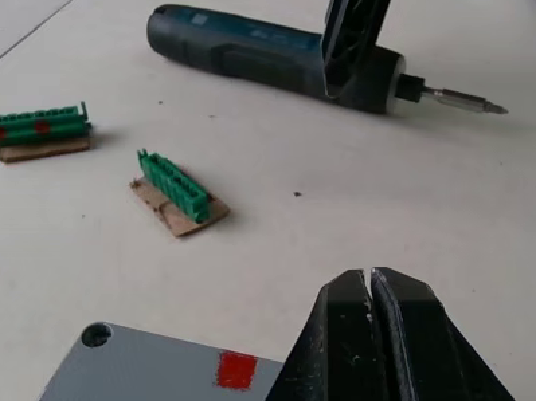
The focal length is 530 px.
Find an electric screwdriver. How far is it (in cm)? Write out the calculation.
Location: (218, 43)
Edges: (146, 29), (504, 108)
Span in the image = √((504 - 146)² + (108 - 29)²) = 367 px
Real span ≈ 23.1 cm
Distance from the camera = focal length · real span / span in the image = 530 · 23.1 / 367 = 33.4 cm
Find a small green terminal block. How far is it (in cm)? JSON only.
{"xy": [179, 188], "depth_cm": 24.1}
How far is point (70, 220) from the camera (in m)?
0.243
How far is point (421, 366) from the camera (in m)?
0.066
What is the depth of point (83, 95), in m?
0.317
